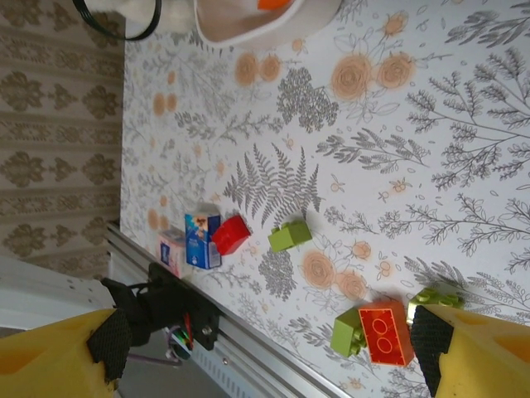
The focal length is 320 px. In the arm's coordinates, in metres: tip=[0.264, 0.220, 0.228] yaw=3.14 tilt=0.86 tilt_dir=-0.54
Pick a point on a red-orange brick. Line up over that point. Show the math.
Red-orange brick: pixel (385, 333)
Going straight down, the gripper lands at: (464, 234)
Error right in the image ≈ -0.054 m
Error up in the image ≈ -0.087 m
Image right, in the arm's axes = (cos(yaw), sin(yaw)) = (cos(3.14), sin(3.14)) = (-1.000, 0.002)
Image up, in the arm's axes = (-sin(yaw), cos(yaw)) = (-0.002, -1.000)
Move = error right · image right + error up · image up = -0.054 · (-1.000, 0.002) + (-0.087) · (-0.002, -1.000) = (0.054, 0.087) m
New position = tip + move = (0.264, 0.220) + (0.054, 0.087) = (0.318, 0.307) m
Distance to move = √(0.054² + 0.087²) = 0.102 m
Already lined up (within 0.02 m)? 0.102 ≥ 0.02, so no
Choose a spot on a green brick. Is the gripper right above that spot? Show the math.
Green brick: pixel (290, 235)
Going straight down, the gripper lands at: (464, 234)
Error right in the image ≈ -0.147 m
Error up in the image ≈ -0.011 m
Image right, in the arm's axes = (cos(yaw), sin(yaw)) = (cos(3.14), sin(3.14)) = (-1.000, 0.002)
Image up, in the arm's axes = (-sin(yaw), cos(yaw)) = (-0.002, -1.000)
Move = error right · image right + error up · image up = -0.147 · (-1.000, 0.002) + (-0.011) · (-0.002, -1.000) = (0.147, 0.011) m
New position = tip + move = (0.264, 0.220) + (0.147, 0.011) = (0.411, 0.231) m
Distance to move = √(0.147² + 0.011²) = 0.147 m
Lined up (within 0.02 m)? 0.147 ≥ 0.02, so no
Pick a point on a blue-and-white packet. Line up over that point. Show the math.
Blue-and-white packet: pixel (201, 239)
Going straight down, the gripper lands at: (464, 234)
Error right in the image ≈ -0.307 m
Error up in the image ≈ -0.031 m
Image right, in the arm's axes = (cos(yaw), sin(yaw)) = (cos(3.14), sin(3.14)) = (-1.000, 0.002)
Image up, in the arm's axes = (-sin(yaw), cos(yaw)) = (-0.002, -1.000)
Move = error right · image right + error up · image up = -0.307 · (-1.000, 0.002) + (-0.031) · (-0.002, -1.000) = (0.307, 0.030) m
New position = tip + move = (0.264, 0.220) + (0.307, 0.030) = (0.571, 0.250) m
Distance to move = √(0.307² + 0.030²) = 0.308 m
Already lined up (within 0.02 m)? 0.308 ≥ 0.02, so no
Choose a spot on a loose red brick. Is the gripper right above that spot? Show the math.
Loose red brick: pixel (232, 235)
Going straight down, the gripper lands at: (464, 234)
Error right in the image ≈ -0.254 m
Error up in the image ≈ -0.021 m
Image right, in the arm's axes = (cos(yaw), sin(yaw)) = (cos(3.14), sin(3.14)) = (-1.000, 0.002)
Image up, in the arm's axes = (-sin(yaw), cos(yaw)) = (-0.002, -1.000)
Move = error right · image right + error up · image up = -0.254 · (-1.000, 0.002) + (-0.021) · (-0.002, -1.000) = (0.254, 0.020) m
New position = tip + move = (0.264, 0.220) + (0.254, 0.020) = (0.518, 0.240) m
Distance to move = √(0.254² + 0.020²) = 0.255 m
Lined up (within 0.02 m)? 0.255 ≥ 0.02, so no
